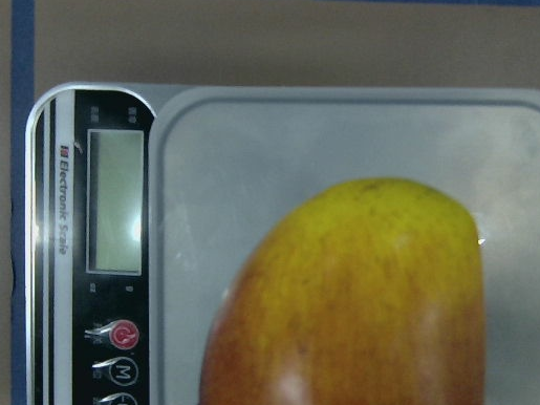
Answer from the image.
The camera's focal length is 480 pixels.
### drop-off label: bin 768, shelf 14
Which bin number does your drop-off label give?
Bin 768

### Along the viewing direction, how far away is point <51, 403> (m)?
0.199 metres

### How far away does the mango at <353, 331> sit from the point where this was shot (m)?
0.144 metres

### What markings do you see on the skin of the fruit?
Small dark speckles.

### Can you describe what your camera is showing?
A yellow and reddish mango is resting on the grey platform of an electronic scale, with its blank display and buttons on the left.

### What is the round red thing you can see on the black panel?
It is a button on the control panel.

